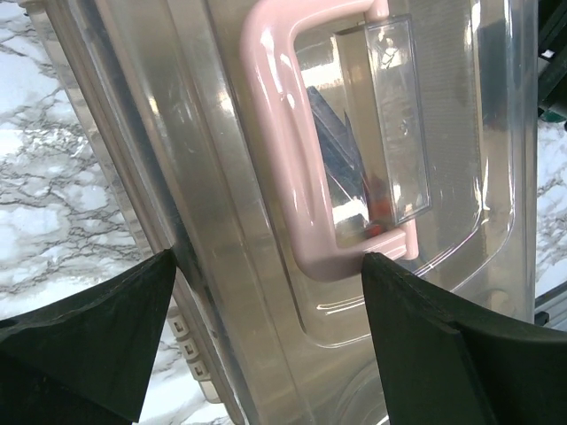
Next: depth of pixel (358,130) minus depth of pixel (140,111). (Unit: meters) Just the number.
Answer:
0.032
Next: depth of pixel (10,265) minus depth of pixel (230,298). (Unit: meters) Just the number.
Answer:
0.142
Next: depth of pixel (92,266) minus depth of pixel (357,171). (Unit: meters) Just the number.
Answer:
0.156
